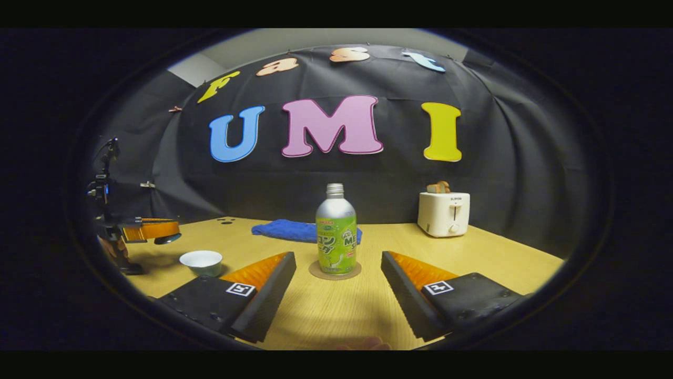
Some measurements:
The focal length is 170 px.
**If you measured from the camera, would the round coaster near <335, 277> or the white toaster near <445, 212> be closer? Return JSON.**
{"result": "round coaster"}

**If you measured from the camera, would the spot at pixel <368, 145> or the spot at pixel <330, 264> be closer? Return JSON.**
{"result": "spot at pixel <330, 264>"}

**If you measured from the camera, would the spot at pixel <201, 172> or the spot at pixel <444, 188> be closer? Return JSON.**
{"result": "spot at pixel <444, 188>"}

**What distance is the spot at pixel <452, 92> from the camera at in cm? Return JSON.**
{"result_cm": 51}

**Guess how far the spot at pixel <377, 103> is from the lens. Report lengths in cm. Return JSON.**
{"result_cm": 57}

**What distance separates the spot at pixel <369, 71> from the camera in cm? Return JSON.**
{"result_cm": 56}

